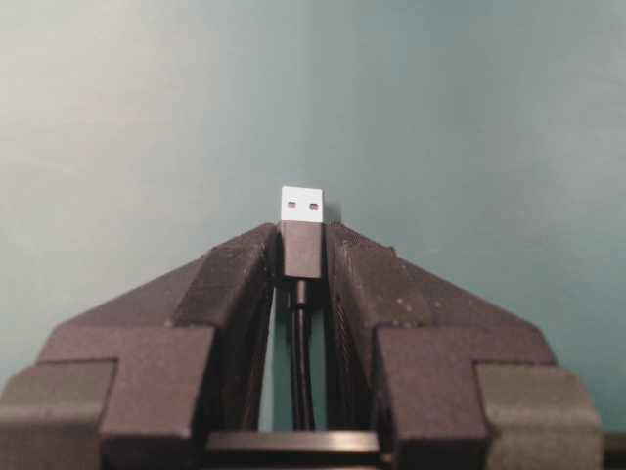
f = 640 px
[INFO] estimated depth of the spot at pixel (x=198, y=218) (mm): 159
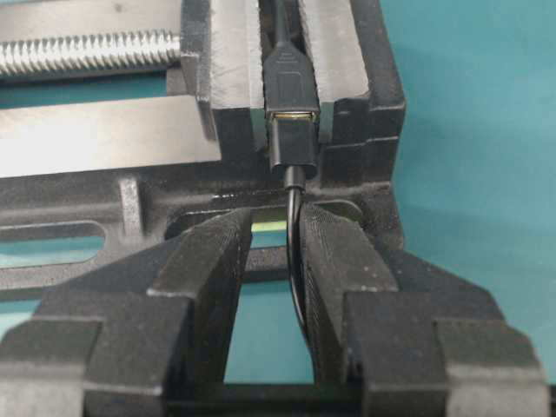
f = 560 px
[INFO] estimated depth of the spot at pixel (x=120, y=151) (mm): 220
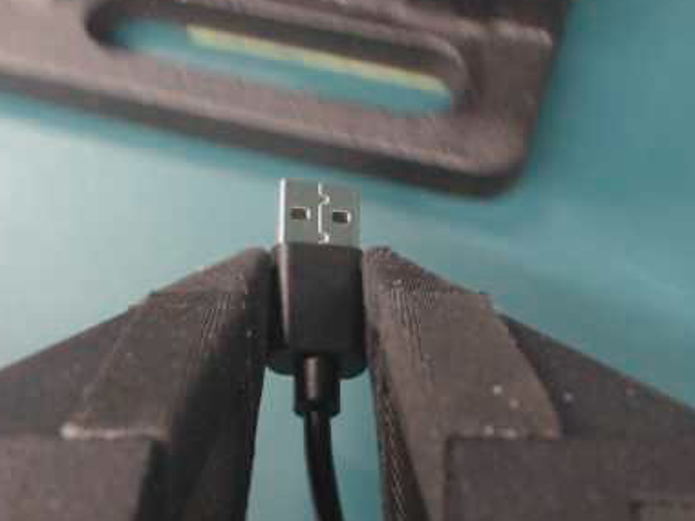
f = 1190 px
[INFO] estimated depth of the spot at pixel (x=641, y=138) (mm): 246
